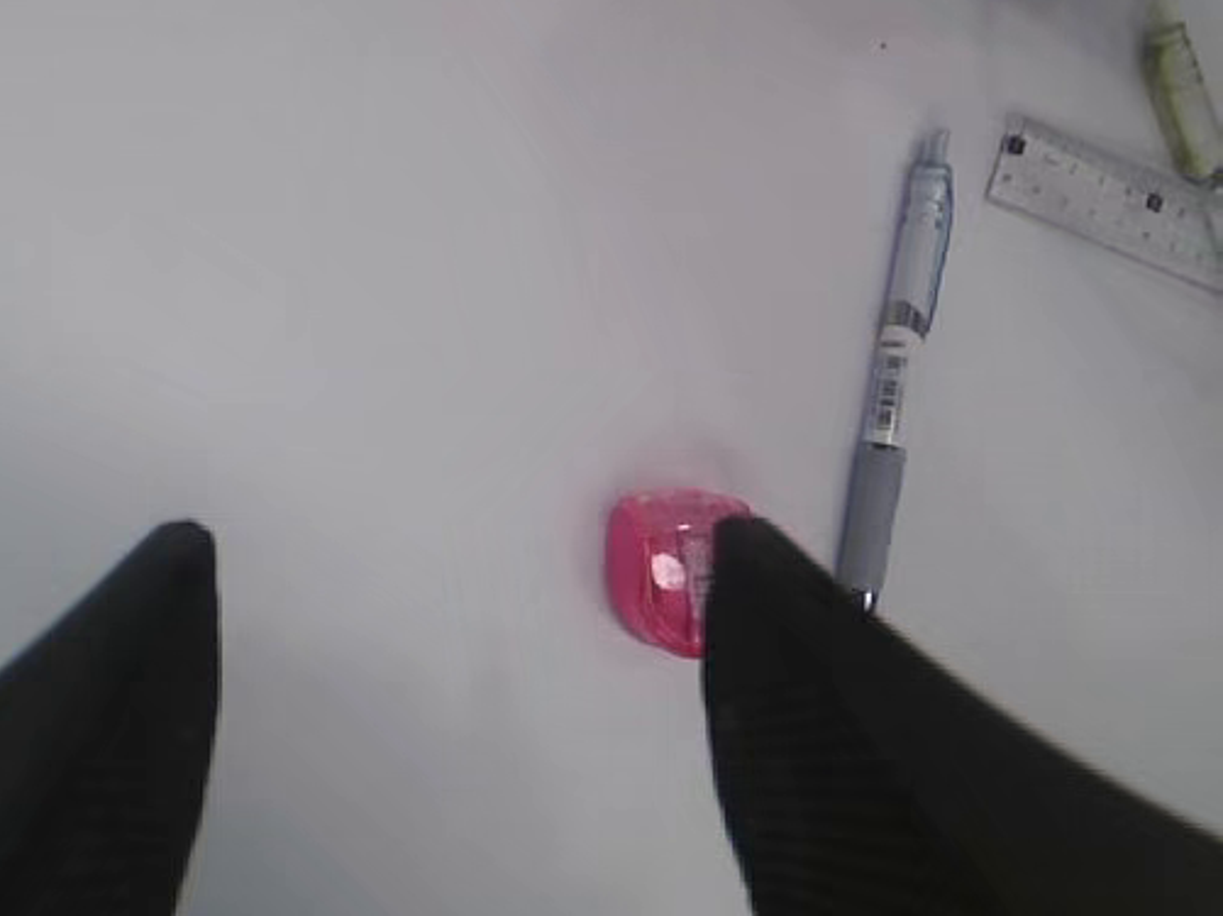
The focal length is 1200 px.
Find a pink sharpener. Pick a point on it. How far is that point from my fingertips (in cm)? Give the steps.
Where the fingertips would meet: pixel (465, 606), depth: about 12.0 cm
Pink sharpener: pixel (662, 531), depth: about 30.2 cm
Ahead = object depth - fingertip depth = 30.2 - 12.0 = 18.2 cm
Right of the fingertips: about 5.3 cm
Down from the fingertips: about 2.9 cm
Distance = sqrt(ahead^2 + right^2 + down^2) = sqrt(18.2^2 + 5.3^2 + 2.9^2) = 19.2 cm
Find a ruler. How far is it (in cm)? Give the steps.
Position in the image: (1133, 208)
Edges: (1098, 245), (1131, 164)
Size in pixels = sqrt((1131 - 1098)^2 + (245 - 164)^2) = 87 px
Real size: about 2.8 cm
Distance from the camera = focal length * real size / size in pixels = 1200 * 2.8 / 87 = 38.6 cm
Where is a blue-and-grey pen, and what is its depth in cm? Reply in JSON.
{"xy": [926, 201], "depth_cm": 34.5}
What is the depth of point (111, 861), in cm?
8.7
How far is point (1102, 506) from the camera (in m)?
0.364
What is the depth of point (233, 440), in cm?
28.7
